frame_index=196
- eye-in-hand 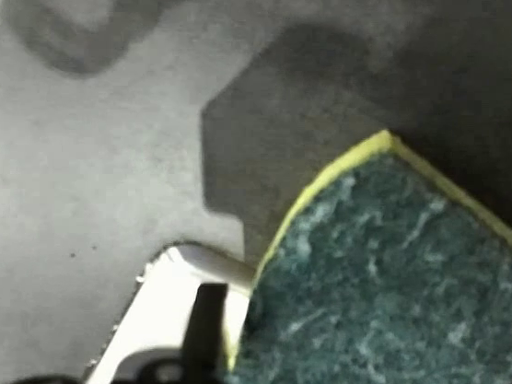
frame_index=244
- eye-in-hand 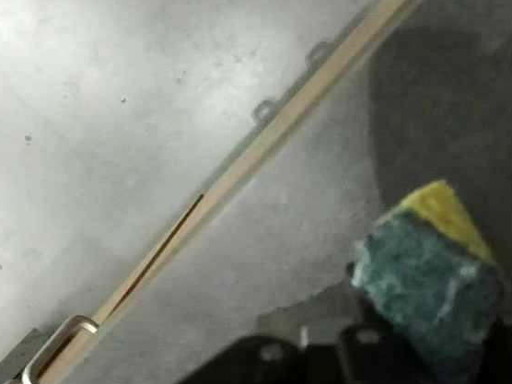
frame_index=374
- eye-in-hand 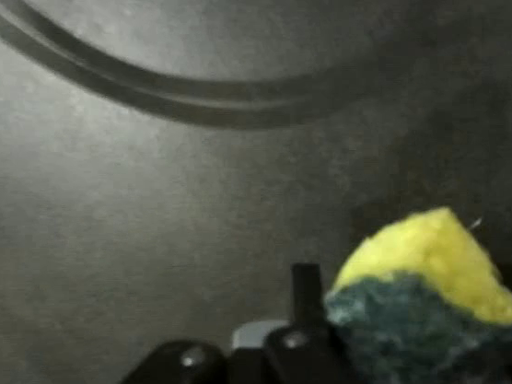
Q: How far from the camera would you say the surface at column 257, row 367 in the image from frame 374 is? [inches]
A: 5 inches.
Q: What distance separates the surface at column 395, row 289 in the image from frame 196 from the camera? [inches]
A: 6 inches.
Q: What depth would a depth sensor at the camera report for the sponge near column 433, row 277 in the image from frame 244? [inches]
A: 5 inches.
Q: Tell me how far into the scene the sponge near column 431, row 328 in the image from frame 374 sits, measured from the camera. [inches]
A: 5 inches.
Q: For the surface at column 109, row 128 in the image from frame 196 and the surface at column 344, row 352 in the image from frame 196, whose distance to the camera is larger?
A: The surface at column 109, row 128 in the image from frame 196.
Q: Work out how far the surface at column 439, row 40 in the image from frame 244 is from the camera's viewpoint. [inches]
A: 7 inches.
